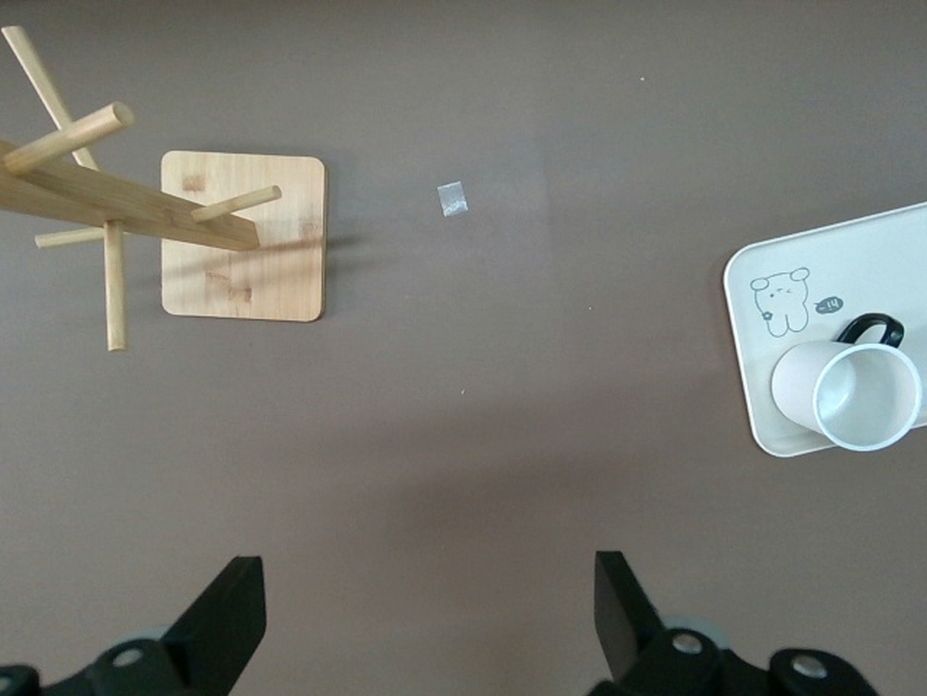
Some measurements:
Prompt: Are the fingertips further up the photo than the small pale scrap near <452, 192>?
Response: No.

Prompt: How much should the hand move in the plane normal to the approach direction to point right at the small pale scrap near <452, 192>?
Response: Left: 0.2 in and up: 7.3 in.

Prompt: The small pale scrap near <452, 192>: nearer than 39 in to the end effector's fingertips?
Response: Yes.

